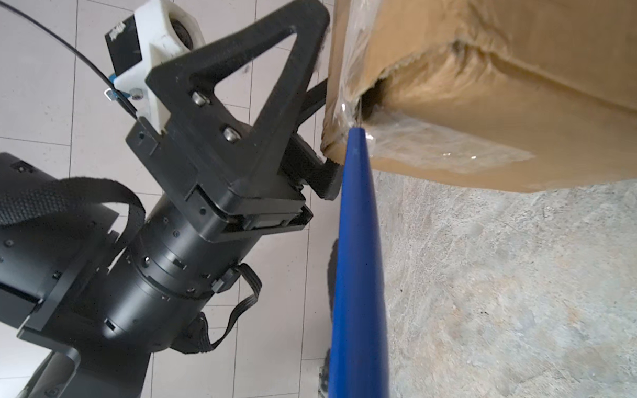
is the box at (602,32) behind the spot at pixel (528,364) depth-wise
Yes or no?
No
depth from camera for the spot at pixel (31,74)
Estimated at 597 mm.
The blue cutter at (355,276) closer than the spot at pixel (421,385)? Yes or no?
Yes
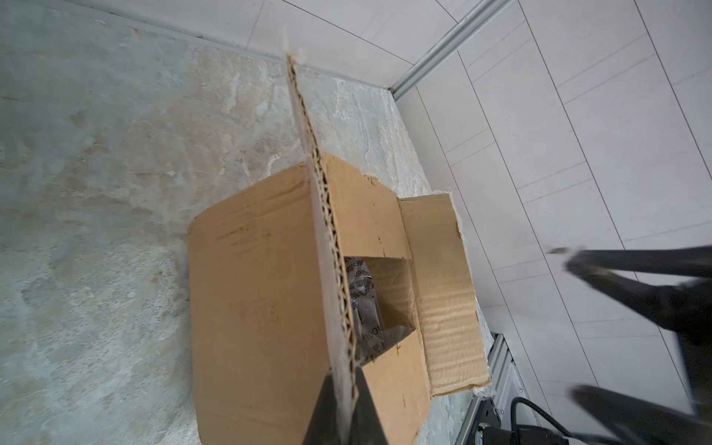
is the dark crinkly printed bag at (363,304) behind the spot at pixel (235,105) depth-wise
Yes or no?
No
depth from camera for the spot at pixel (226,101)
Estimated at 340 mm.
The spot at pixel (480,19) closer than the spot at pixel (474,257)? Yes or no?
Yes
